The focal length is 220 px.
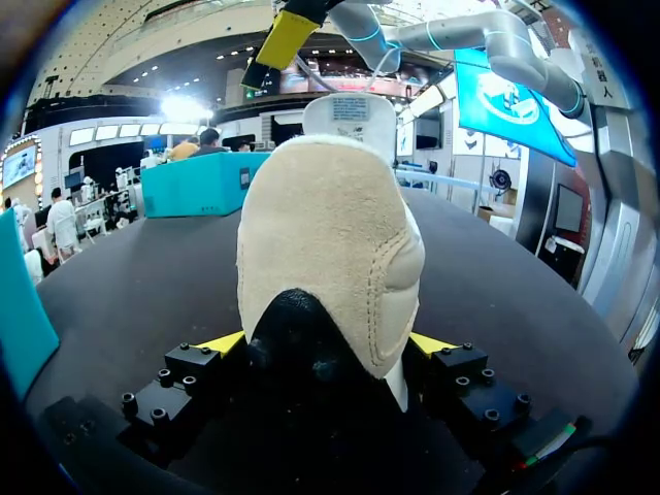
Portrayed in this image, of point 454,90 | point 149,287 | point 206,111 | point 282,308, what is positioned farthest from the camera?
point 206,111

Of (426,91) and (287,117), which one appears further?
(287,117)

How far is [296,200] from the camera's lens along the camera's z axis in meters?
0.054

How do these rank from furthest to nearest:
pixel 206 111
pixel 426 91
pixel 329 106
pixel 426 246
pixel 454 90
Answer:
1. pixel 206 111
2. pixel 426 91
3. pixel 454 90
4. pixel 426 246
5. pixel 329 106

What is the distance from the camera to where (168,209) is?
441 mm

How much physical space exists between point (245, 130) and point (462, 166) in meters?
5.952

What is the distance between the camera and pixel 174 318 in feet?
0.482

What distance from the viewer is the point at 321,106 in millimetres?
138

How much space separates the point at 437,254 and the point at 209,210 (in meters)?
0.456

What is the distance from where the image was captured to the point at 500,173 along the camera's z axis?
2.081 meters

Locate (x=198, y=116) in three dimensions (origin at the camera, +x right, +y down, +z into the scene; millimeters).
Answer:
(-3943, -4178, 4816)

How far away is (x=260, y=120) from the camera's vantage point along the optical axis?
17.960 feet

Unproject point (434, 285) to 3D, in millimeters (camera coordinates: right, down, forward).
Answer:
(112, 34, 207)

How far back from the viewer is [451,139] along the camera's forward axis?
398.6cm

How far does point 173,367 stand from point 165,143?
7.084m

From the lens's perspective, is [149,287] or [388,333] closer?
[388,333]

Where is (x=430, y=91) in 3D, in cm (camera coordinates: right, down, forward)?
(257.5, -404.8, 389.1)

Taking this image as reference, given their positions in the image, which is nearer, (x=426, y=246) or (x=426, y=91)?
(x=426, y=246)

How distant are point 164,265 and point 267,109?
688.5 cm

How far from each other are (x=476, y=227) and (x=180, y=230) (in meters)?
0.636

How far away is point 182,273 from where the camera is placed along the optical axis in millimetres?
214

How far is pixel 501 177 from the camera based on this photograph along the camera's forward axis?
207.5 centimetres

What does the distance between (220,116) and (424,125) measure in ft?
19.891
